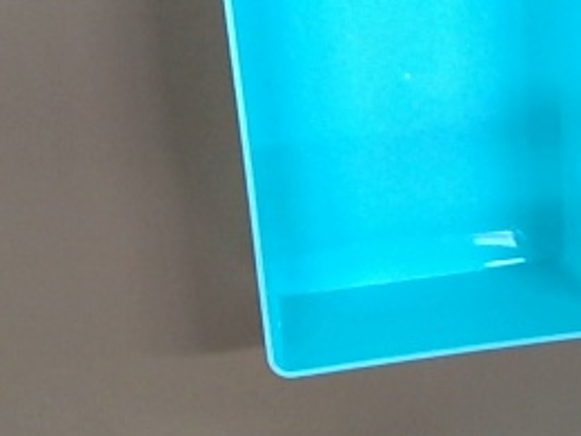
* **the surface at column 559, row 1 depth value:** 0.587 m
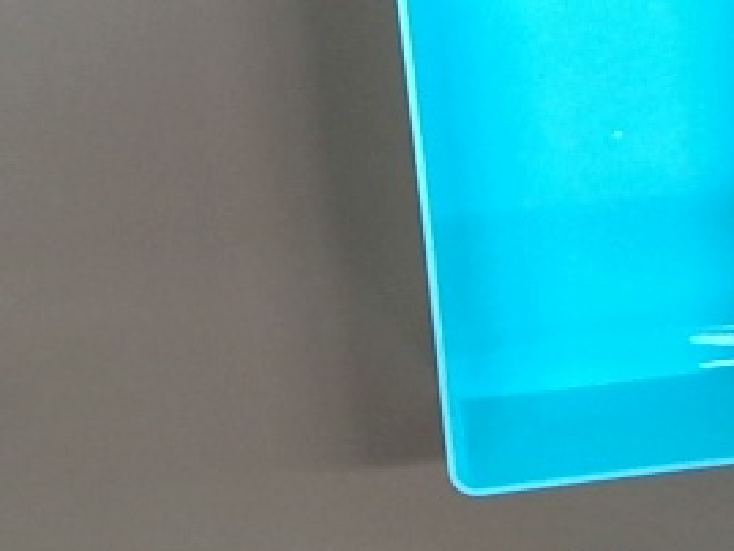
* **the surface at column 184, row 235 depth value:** 0.619 m
